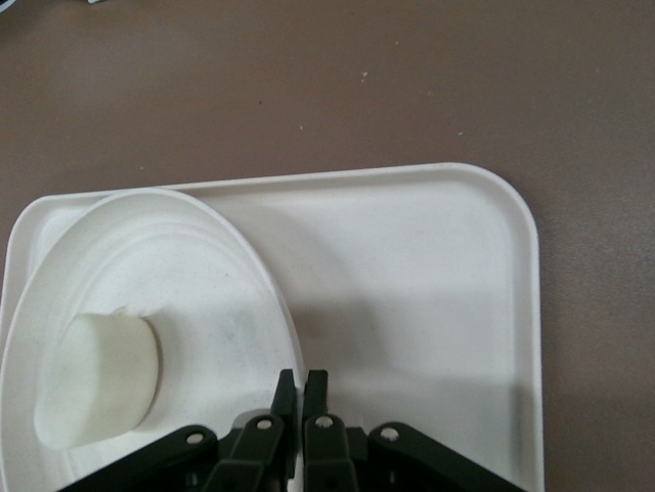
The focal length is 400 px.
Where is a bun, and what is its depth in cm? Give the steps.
Pixel: (100, 377)
Endpoints: (96, 314), (96, 442)
Apparent size = 442 - 314 = 128 px
Actual size ~ 5.8 cm
Depth = focal length * actual size / apparent size = 400 * 5.8 / 128 = 18.1 cm
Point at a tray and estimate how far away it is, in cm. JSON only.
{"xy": [430, 297], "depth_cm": 16.3}
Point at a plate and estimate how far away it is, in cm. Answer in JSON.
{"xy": [209, 282], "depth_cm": 19.4}
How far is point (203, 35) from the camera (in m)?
0.228
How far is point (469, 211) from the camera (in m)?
0.161
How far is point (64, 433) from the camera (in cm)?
17.2
